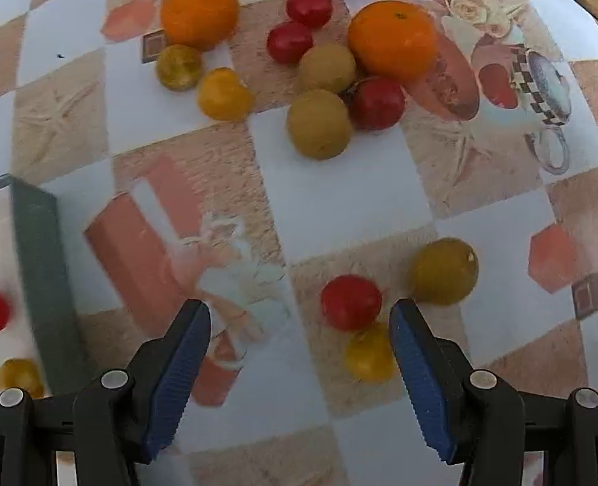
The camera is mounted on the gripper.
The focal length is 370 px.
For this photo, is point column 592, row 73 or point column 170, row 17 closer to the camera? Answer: That's point column 170, row 17.
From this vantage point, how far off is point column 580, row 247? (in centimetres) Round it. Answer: Close to 15 cm.
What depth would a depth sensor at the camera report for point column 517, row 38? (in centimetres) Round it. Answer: It's 16 cm away.
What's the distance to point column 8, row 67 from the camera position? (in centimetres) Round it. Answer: Somewhere near 16 cm.
